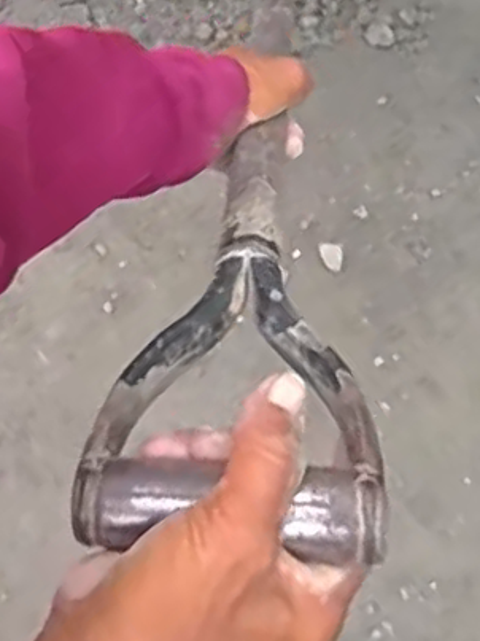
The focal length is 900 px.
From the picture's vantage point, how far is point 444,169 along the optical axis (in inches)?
66.46

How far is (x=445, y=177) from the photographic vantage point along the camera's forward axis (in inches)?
66.21

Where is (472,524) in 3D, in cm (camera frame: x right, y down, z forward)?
(35.0, 30.3, 145.4)

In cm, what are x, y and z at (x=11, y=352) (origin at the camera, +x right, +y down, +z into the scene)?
(-37.0, 5.1, 144.8)

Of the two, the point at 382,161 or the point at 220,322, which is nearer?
the point at 220,322

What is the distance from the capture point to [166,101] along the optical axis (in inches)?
18.78

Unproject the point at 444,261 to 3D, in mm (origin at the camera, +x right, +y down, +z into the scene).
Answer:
(357, -107, 1617)

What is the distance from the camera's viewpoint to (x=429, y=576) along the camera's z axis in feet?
4.627

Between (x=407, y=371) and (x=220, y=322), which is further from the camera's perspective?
(x=407, y=371)

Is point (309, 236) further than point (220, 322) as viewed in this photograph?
Yes

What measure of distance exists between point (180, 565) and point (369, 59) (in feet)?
5.236

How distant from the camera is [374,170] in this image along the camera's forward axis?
1.663 metres

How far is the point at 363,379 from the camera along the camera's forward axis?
1526mm

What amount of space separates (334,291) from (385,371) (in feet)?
0.522

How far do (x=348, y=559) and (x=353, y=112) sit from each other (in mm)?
1460

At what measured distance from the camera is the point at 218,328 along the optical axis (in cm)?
42.9

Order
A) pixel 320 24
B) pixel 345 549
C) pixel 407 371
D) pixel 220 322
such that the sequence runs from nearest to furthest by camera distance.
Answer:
pixel 345 549
pixel 220 322
pixel 407 371
pixel 320 24

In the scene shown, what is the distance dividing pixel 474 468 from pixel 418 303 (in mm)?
282

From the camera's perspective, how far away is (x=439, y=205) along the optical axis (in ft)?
5.432

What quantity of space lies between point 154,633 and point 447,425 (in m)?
1.258

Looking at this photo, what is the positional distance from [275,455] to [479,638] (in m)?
1.175

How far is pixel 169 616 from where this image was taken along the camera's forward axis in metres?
0.302

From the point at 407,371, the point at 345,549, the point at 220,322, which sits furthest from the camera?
the point at 407,371
